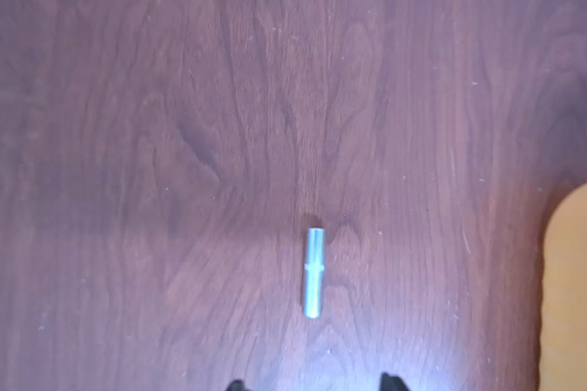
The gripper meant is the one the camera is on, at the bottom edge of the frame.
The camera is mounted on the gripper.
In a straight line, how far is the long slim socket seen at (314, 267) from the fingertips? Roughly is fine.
Approx. 3 in

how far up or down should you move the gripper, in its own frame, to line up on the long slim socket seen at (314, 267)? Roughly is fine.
Down: 1 in

